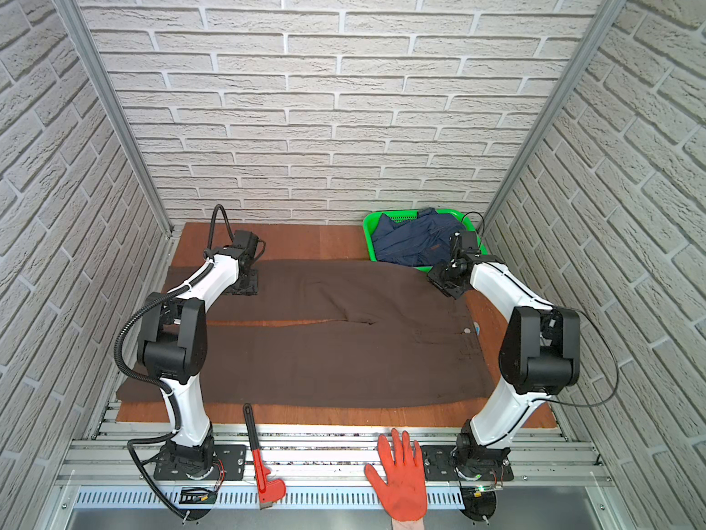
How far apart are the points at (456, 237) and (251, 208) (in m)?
0.720
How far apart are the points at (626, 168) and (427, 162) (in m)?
0.495
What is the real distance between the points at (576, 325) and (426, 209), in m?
0.720
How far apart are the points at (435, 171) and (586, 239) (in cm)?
47.0
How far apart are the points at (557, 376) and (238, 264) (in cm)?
59.4
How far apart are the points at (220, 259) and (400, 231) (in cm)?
70.2
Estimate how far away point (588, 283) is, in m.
0.801
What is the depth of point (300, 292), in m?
1.049
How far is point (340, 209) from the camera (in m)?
1.228
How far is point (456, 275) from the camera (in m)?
0.751
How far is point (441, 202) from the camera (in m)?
1.194
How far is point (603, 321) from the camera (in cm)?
75.7
